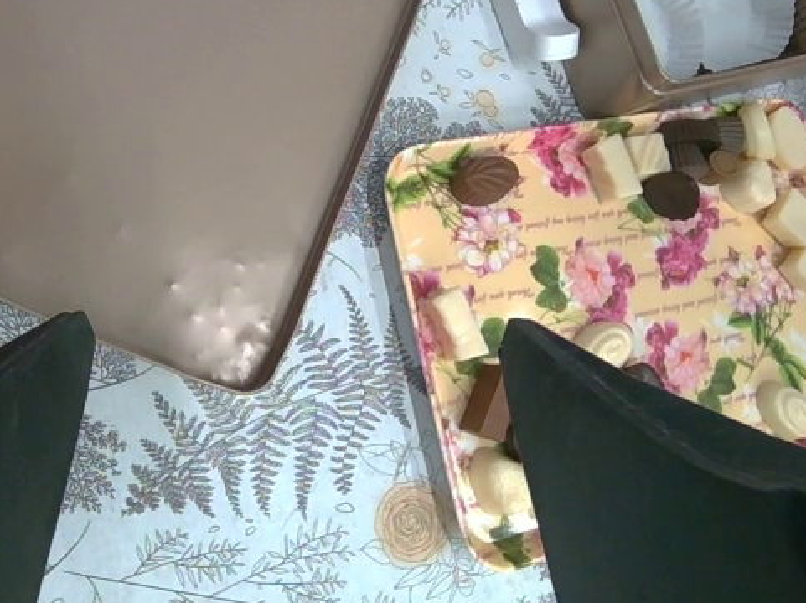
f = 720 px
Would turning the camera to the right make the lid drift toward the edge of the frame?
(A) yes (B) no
(A)
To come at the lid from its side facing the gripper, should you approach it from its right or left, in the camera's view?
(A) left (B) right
(B)
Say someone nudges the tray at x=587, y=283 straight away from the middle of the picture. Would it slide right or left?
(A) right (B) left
(A)
